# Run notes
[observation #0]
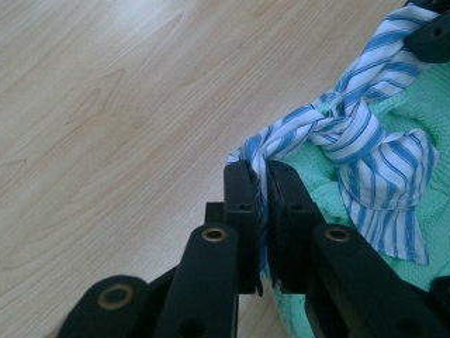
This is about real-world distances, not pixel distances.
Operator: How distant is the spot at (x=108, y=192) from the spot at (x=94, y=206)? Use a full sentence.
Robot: The actual distance between the spot at (x=94, y=206) and the spot at (x=108, y=192) is close to 13 millimeters.
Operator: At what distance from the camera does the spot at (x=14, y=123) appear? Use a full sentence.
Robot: The range from the camera to the spot at (x=14, y=123) is 224 millimeters.
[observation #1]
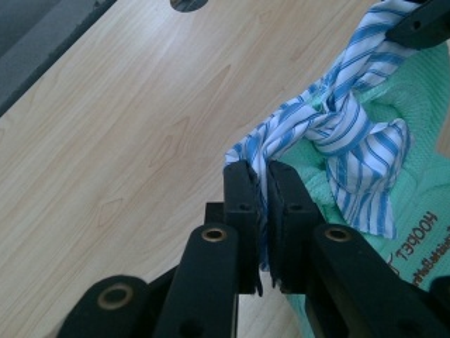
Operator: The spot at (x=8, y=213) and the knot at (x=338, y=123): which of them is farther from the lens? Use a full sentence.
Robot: In this photo, of the spot at (x=8, y=213) and the knot at (x=338, y=123), the more distant one is the spot at (x=8, y=213).
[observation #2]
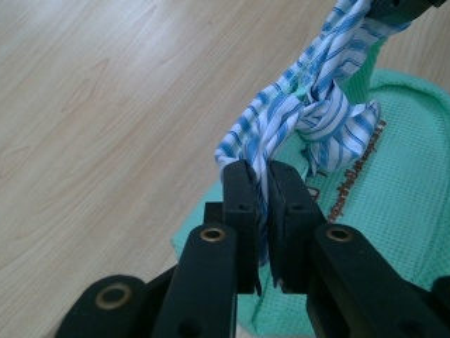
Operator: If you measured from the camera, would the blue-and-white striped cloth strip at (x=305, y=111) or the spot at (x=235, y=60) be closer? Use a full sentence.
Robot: In this photo, of the blue-and-white striped cloth strip at (x=305, y=111) and the spot at (x=235, y=60), the one closer to the camera is the blue-and-white striped cloth strip at (x=305, y=111).
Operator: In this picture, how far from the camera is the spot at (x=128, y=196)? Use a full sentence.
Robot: The z-distance from the camera to the spot at (x=128, y=196) is 207 millimeters.
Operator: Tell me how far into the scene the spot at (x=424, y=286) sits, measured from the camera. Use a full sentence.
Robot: From where the picture was taken, the spot at (x=424, y=286) is about 157 millimeters away.
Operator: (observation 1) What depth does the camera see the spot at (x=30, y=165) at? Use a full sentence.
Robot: The range from the camera to the spot at (x=30, y=165) is 301 millimeters.
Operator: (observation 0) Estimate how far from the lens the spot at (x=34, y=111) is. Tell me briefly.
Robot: The depth at the spot at (x=34, y=111) is 227 millimeters.
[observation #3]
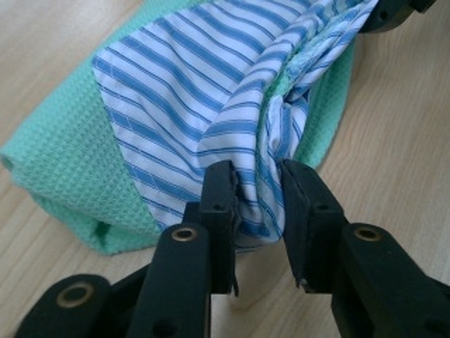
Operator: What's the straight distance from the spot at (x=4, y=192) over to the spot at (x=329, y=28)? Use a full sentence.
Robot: The segment joining the spot at (x=4, y=192) and the spot at (x=329, y=28) has a length of 161 millimeters.
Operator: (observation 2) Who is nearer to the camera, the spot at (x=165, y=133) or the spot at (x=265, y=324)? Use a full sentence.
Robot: Out of the spot at (x=165, y=133) and the spot at (x=265, y=324), closest to the camera is the spot at (x=265, y=324).
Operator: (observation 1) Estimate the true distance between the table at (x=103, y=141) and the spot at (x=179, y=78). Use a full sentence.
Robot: The table at (x=103, y=141) and the spot at (x=179, y=78) are 100 millimeters apart.
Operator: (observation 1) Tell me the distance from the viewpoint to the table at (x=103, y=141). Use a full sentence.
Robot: The estimated depth of the table at (x=103, y=141) from the camera is 299 millimeters.
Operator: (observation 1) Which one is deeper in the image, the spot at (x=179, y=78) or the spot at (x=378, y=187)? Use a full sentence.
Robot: As for the spot at (x=378, y=187) and the spot at (x=179, y=78), the farther away is the spot at (x=179, y=78).
